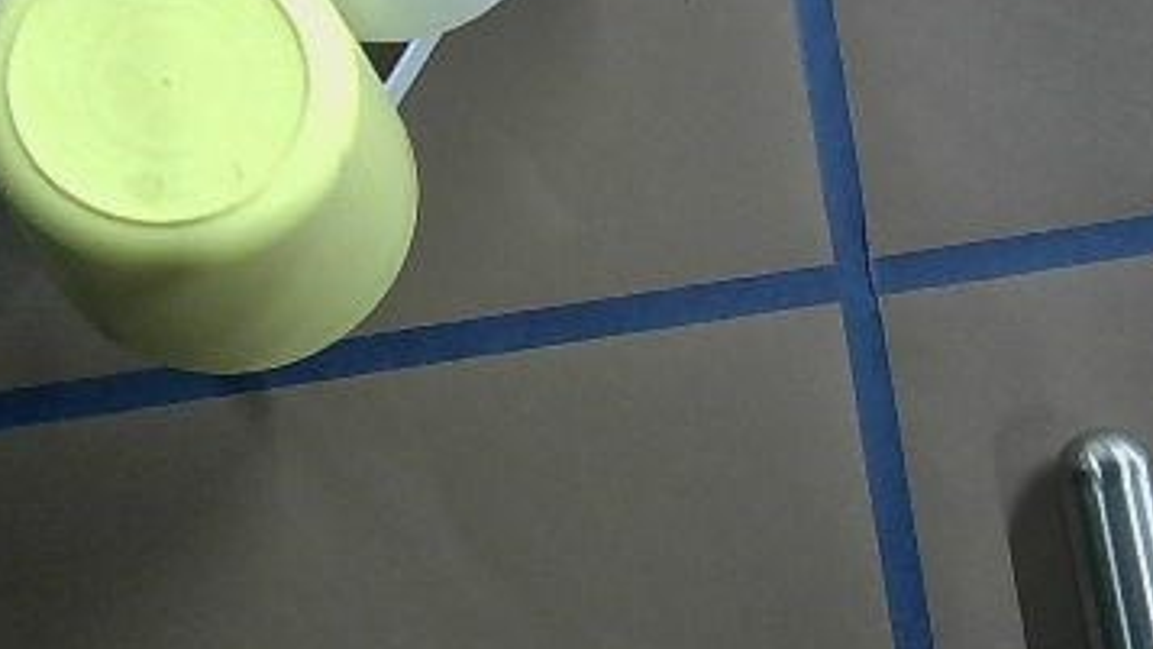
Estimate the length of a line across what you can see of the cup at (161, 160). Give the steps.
Actual span ≈ 5.8 cm
Edges: (29, 240), (356, 44)
Span in the image = sqrt((356 - 29)^2 + (240 - 44)^2) = 381 px
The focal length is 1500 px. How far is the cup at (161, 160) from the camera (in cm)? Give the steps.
Depth = focal length * actual span / span in the image = 1500 * 5.8 / 381 = 22.8 cm
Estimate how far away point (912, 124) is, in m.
0.38
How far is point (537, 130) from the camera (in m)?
0.39
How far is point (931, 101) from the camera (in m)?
0.38
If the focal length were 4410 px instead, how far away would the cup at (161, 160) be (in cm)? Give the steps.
Depth = focal length * actual span / span in the image = 4410 * 5.8 / 381 = 67.1 cm
